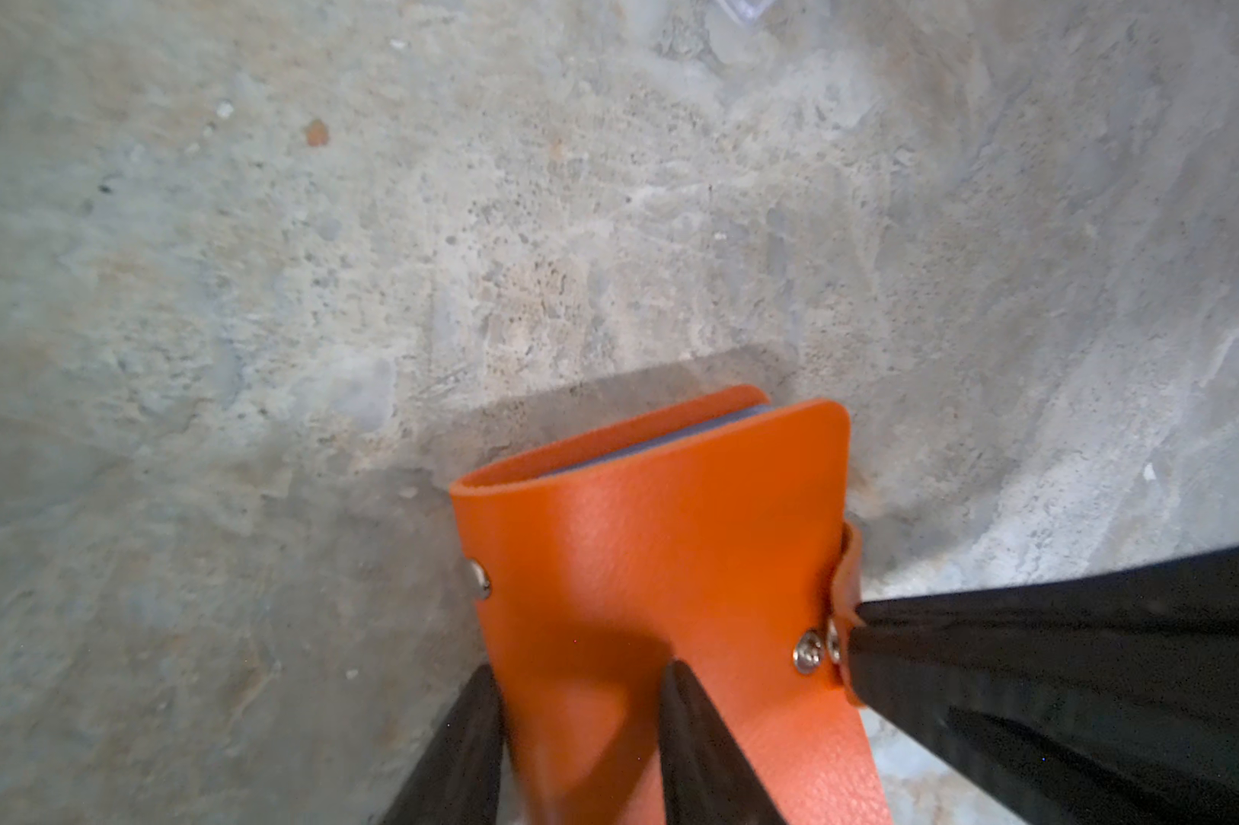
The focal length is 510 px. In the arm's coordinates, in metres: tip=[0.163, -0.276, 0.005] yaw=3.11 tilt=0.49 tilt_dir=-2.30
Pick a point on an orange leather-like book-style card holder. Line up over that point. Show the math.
Orange leather-like book-style card holder: pixel (653, 537)
Going straight down, the gripper lands at: (575, 694)
Error right in the picture ≈ 0.011 m
Error up in the picture ≈ 0.029 m
Picture right, in the arm's axes = (cos(yaw), sin(yaw)) = (cos(3.11), sin(3.11)) = (-1.000, 0.032)
Picture up, in the arm's axes = (-sin(yaw), cos(yaw)) = (-0.032, -1.000)
Move = error right × picture right + error up × picture up = 0.011 × (-1.000, 0.032) + 0.029 × (-0.032, -1.000) = (-0.012, -0.029) m
Goal = tip + move = (0.163, -0.276) + (-0.012, -0.029) = (0.151, -0.305) m
Length of the move = √((-0.012)² + (-0.029)²) = 0.031 m
Lined up before moving (within 0.02 m)? 0.031 ≥ 0.02, so no
